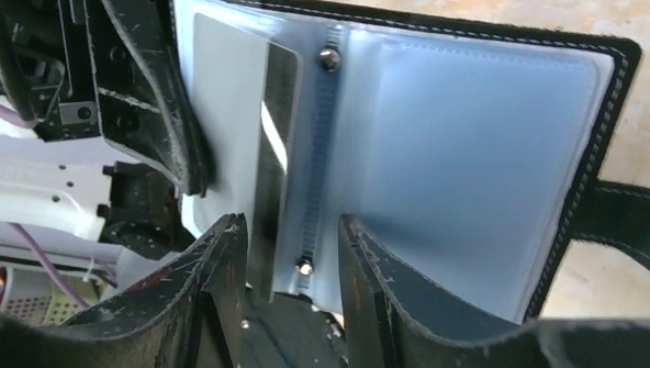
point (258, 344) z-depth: 0.46 meters.
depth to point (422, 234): 0.13 meters.
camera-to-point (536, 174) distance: 0.12 meters.
